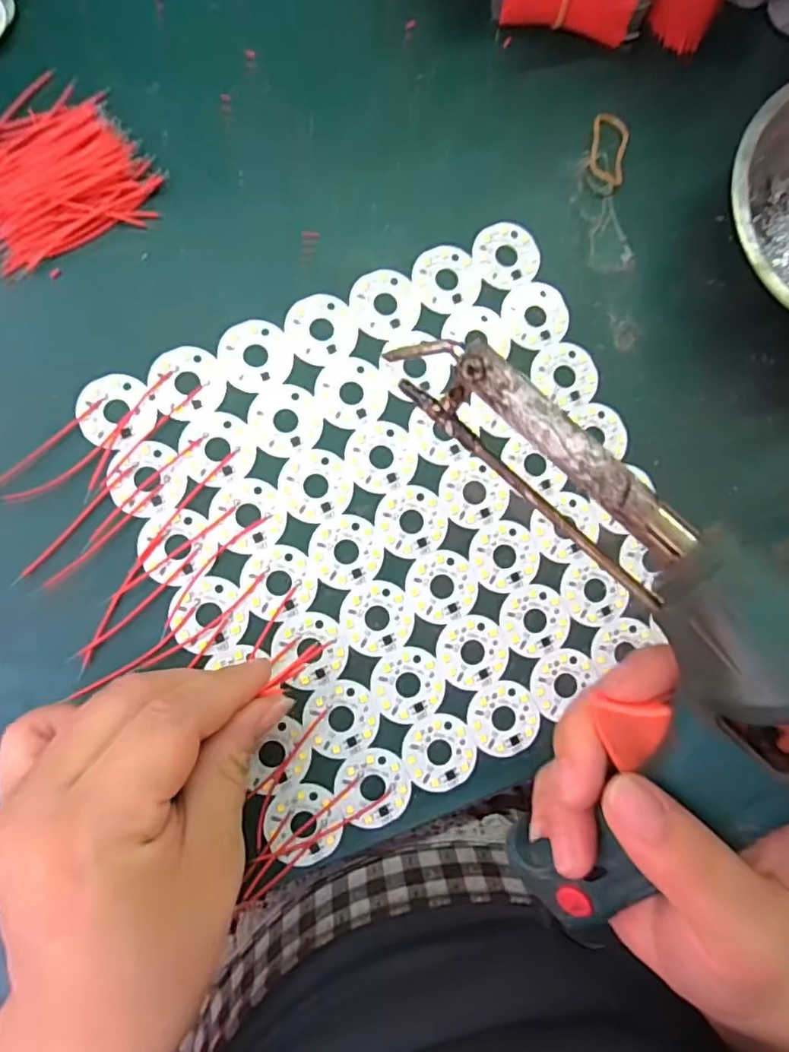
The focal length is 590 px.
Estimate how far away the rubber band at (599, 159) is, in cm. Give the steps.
Edge pixels: (614, 114), (602, 186)
Actual span ≈ 3.5 cm
Span in pixels = sqrt((614 - 602)^2 + (186 - 114)^2) = 73 px
Distance from the camera = focal length * actual span / span in pixels = 590 * 3.5 / 73 = 28.3 cm
